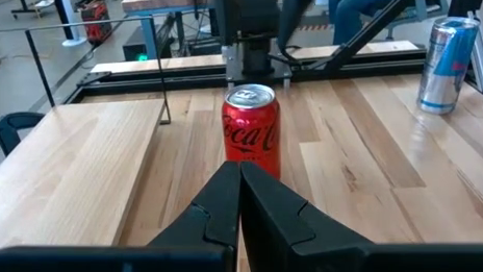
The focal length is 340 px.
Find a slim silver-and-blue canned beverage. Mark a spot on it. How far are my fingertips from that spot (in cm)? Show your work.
Where the fingertips would meet: pixel (240, 177), depth ≈ 11.0 cm
Slim silver-and-blue canned beverage: pixel (455, 30), depth ≈ 45.0 cm
Ahead = object depth - fingertip depth = 45.0 - 11.0 = 34.0 cm
Right of the fingertips ≈ 32.1 cm
Down from the fingertips ≈ -13.7 cm
Straight-line distance = √(ahead² + right² + down²) = √(34.0² + 32.1² + (-13.7)²) = 48.7 cm
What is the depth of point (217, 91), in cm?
66.9
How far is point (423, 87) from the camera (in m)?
0.513
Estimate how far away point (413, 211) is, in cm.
36.3
